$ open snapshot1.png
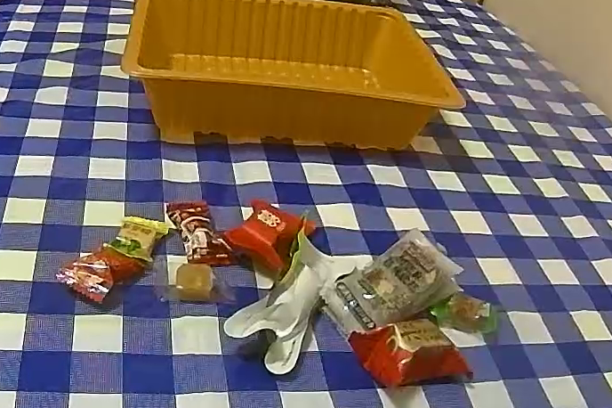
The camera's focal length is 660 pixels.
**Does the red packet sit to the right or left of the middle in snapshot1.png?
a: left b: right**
b

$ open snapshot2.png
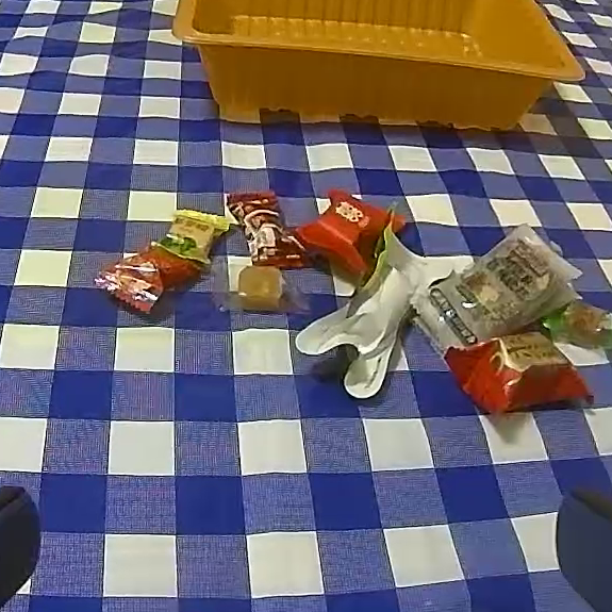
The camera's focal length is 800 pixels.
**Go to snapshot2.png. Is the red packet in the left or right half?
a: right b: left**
a

